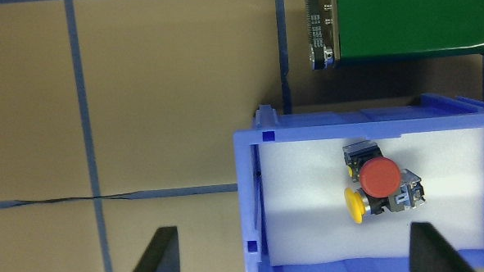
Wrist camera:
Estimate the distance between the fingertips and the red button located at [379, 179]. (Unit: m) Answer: 0.222
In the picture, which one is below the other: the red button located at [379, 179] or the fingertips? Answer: the fingertips
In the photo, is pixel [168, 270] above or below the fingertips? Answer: below
